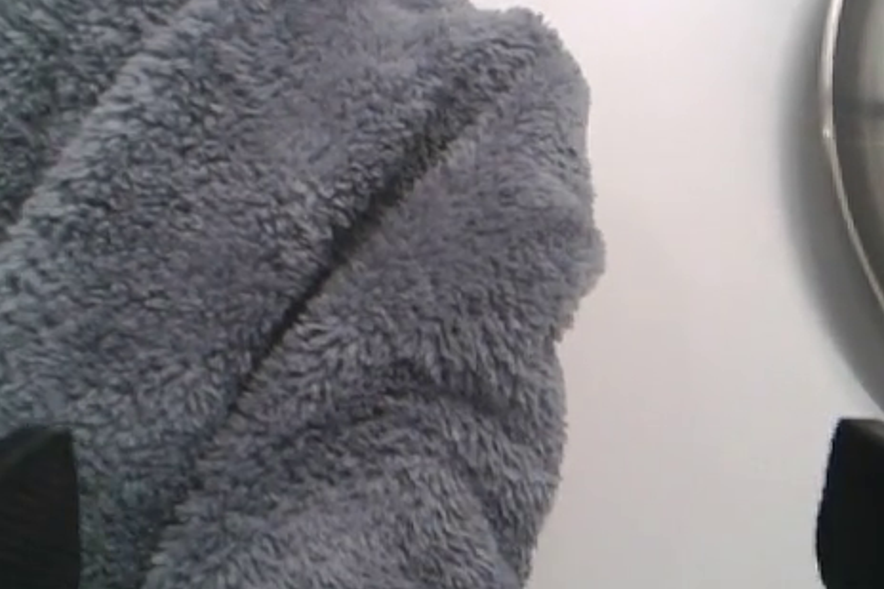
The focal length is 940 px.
Input: Need the left-right offset of the towel at (273, 338) wrt the fingertips.
Output: Left by 3.2 cm.
Input: What's the camera depth reading for the towel at (273, 338)?
Output: 16.6 cm.
